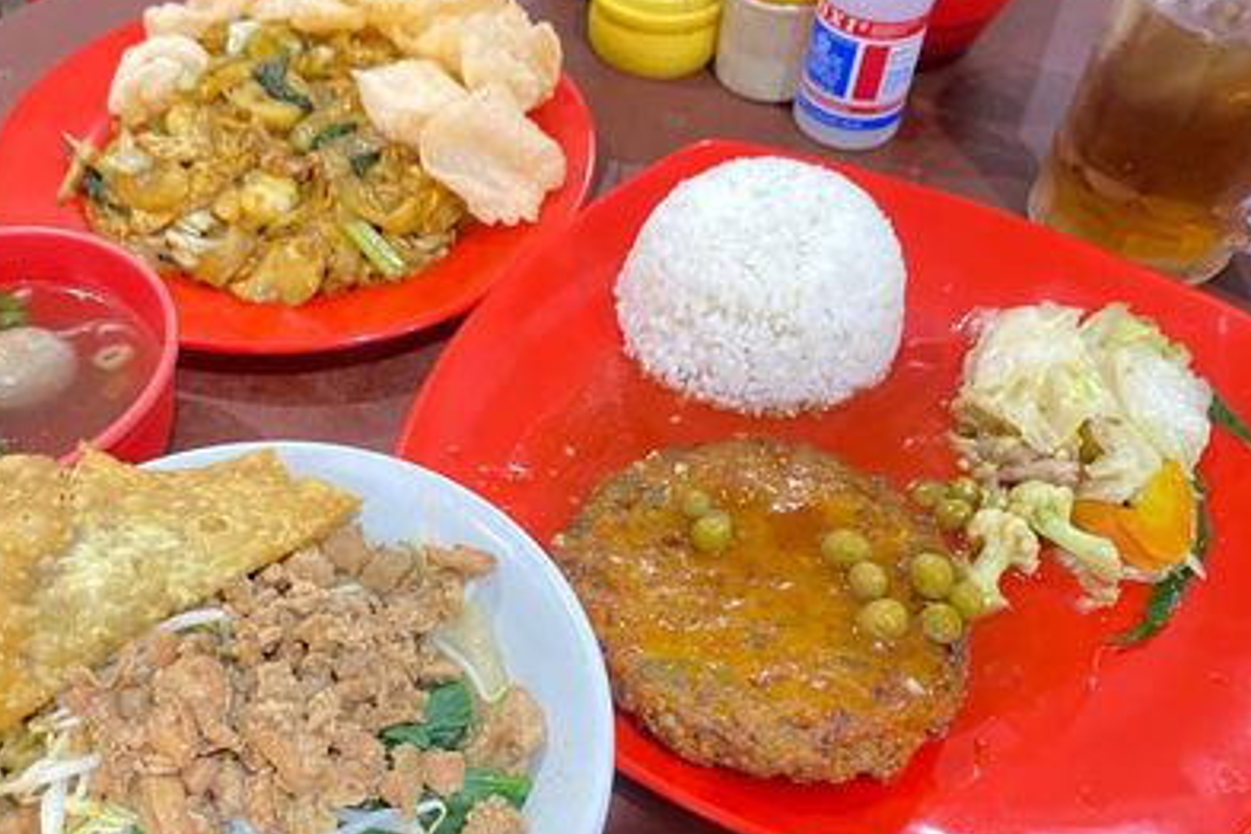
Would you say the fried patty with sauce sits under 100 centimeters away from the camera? yes
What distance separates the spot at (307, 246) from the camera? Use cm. 56.5 centimeters
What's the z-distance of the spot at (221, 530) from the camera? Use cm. 40.1 centimeters
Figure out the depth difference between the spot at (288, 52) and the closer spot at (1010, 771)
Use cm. 15.9 centimeters
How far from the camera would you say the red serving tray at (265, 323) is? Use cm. 55.4 centimeters
